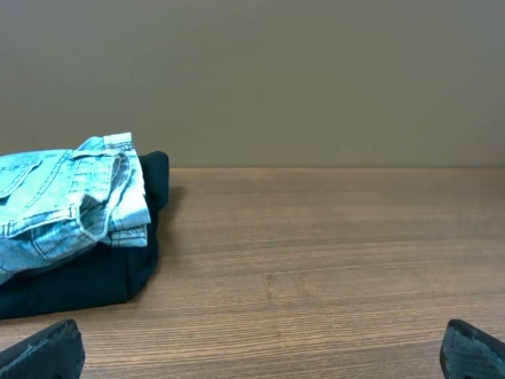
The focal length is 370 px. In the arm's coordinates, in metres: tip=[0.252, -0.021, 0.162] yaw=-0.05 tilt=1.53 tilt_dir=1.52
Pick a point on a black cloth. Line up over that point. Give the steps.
Black cloth: at (102, 278)
Spot straight below the gripper: below the picture
Error right in the picture ≈ -0.133 m
Error up in the picture ≈ 0.188 m
Picture right, in the arm's axes = (cos(yaw), sin(yaw)) = (cos(-0.05), sin(-0.05)) = (0.999, -0.050)
Picture up, in the arm's axes = (-sin(yaw), cos(yaw)) = (0.050, 0.999)
Move = error right · picture right + error up · picture up = -0.133 · (0.999, -0.050) + 0.188 · (0.050, 0.999) = (-0.123, 0.194) m
New position = tip + move = (0.252, -0.021) + (-0.123, 0.194) = (0.129, 0.173) m
Distance to move = √((-0.123)² + 0.194²) = 0.230 m
Lined up before the move (within 0.02 m)? 0.230 ≥ 0.02, so no
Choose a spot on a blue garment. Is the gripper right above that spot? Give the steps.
Blue garment: at (60, 211)
Spot straight below the gripper: below the picture
Error right in the picture ≈ -0.152 m
Error up in the picture ≈ 0.180 m
Picture right, in the arm's axes = (cos(yaw), sin(yaw)) = (cos(-0.05), sin(-0.05)) = (0.999, -0.050)
Picture up, in the arm's axes = (-sin(yaw), cos(yaw)) = (0.050, 0.999)
Move = error right · picture right + error up · picture up = -0.152 · (0.999, -0.050) + 0.180 · (0.050, 0.999) = (-0.143, 0.187) m
New position = tip + move = (0.252, -0.021) + (-0.143, 0.187) = (0.109, 0.166) m
Distance to move = √((-0.143)² + 0.187²) = 0.235 m
Lined up (within 0.02 m)? 0.235 ≥ 0.02, so no
